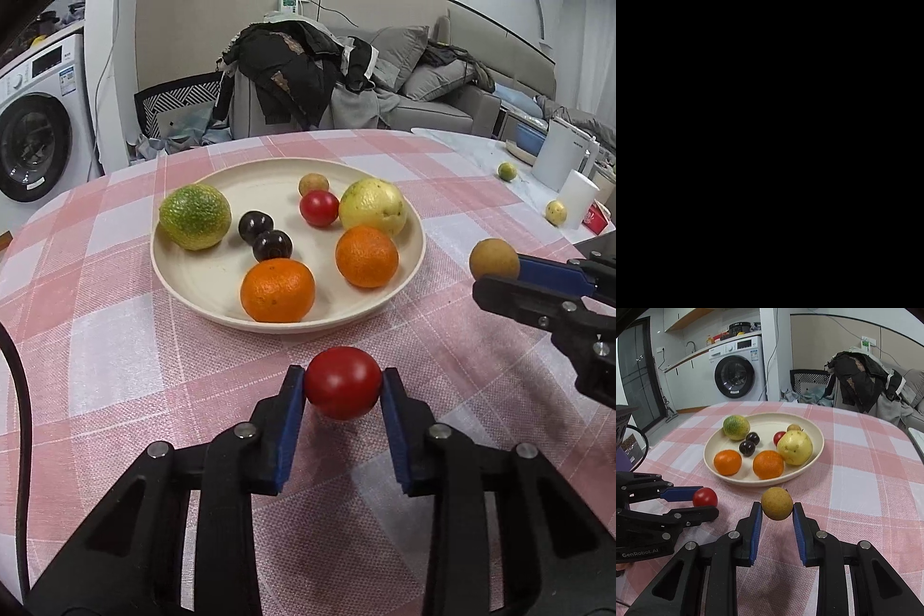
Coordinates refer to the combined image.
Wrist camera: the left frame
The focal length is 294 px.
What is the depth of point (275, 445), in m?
0.073
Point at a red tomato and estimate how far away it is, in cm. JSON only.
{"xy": [343, 389], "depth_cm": 10.8}
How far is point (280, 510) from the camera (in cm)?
10.1
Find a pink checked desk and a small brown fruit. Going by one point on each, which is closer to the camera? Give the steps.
Pink checked desk: at (112, 343), depth ≈ 13.9 cm
Small brown fruit: at (313, 183), depth ≈ 23.1 cm
Depths: 13.9 < 23.1
Answer: pink checked desk
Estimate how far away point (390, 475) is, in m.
0.118
